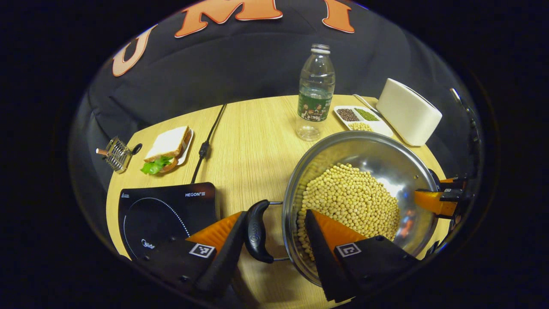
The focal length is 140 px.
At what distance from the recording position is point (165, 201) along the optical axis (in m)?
0.24

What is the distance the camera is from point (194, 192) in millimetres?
269

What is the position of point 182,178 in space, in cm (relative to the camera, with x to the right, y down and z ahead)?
(-31.3, 8.7, 38.1)

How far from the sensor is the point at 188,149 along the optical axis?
1.535ft

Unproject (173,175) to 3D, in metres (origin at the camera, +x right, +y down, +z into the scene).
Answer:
(-0.361, 0.082, 0.387)

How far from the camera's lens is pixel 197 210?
23.9 cm

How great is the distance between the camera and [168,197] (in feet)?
0.83

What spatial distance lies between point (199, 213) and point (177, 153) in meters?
0.29

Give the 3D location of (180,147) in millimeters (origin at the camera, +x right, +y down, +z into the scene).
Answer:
(-346, -33, 416)

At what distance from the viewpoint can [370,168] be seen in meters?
0.30

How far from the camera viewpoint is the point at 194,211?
0.24 metres

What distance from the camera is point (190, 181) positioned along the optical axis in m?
0.37

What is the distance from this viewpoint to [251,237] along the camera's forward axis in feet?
0.44
